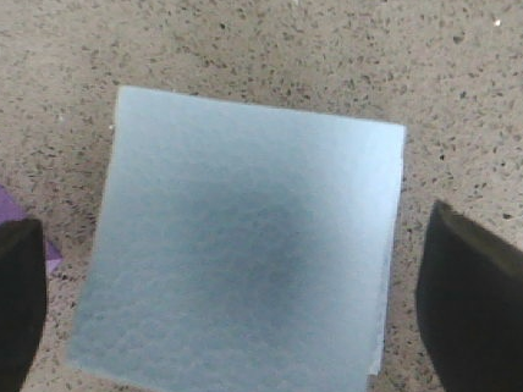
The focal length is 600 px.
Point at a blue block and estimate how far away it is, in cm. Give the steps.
Location: (237, 283)
Endpoints: (97, 230), (386, 287)
Span in pixels = √((386 - 97)² + (287 - 230)²) = 295 px
Real span ≈ 5.8 cm
Depth = focal length · real span / span in pixels = 600 · 5.8 / 295 = 11.8 cm
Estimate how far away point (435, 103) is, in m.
0.229
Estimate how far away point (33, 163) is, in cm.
26.8
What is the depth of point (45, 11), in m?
0.279
